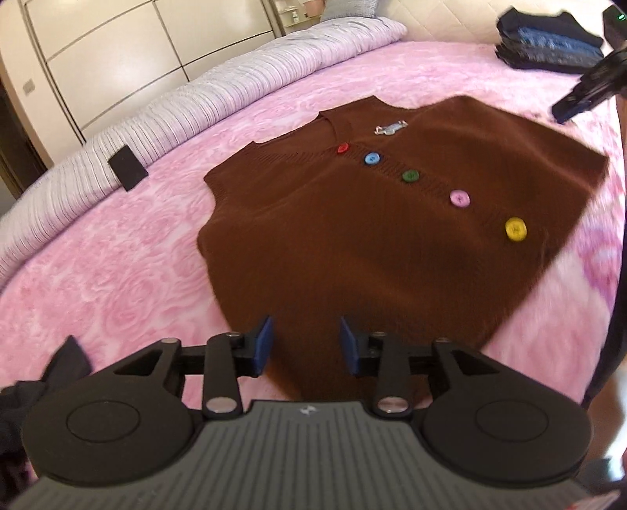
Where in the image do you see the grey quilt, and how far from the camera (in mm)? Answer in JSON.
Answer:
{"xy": [196, 106], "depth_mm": 743}

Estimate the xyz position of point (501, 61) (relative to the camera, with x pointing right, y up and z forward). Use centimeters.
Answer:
(59.9, 58.9, 60.6)

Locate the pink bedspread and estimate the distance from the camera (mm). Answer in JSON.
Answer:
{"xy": [118, 267], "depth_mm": 375}

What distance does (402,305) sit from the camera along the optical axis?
0.573 feet

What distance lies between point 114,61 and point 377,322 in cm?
222.9

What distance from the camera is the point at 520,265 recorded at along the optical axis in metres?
0.163

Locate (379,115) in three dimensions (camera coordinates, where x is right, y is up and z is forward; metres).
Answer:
(0.122, 0.235, 0.452)

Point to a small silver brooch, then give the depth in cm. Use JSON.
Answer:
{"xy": [390, 128], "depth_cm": 39.0}

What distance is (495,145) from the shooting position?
0.247m

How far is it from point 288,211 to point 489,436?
0.259 meters

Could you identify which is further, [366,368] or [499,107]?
[499,107]

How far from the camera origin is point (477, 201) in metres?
0.216

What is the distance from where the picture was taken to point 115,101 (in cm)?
146.0

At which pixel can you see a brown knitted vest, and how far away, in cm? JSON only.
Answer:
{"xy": [384, 219], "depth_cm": 23.4}

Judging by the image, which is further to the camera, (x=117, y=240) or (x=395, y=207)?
(x=117, y=240)

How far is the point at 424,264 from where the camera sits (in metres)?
0.193

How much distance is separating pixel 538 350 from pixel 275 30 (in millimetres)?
2606

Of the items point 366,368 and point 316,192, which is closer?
point 366,368

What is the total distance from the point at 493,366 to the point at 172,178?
0.628 metres

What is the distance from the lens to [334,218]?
0.256 metres

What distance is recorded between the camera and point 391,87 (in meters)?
0.582
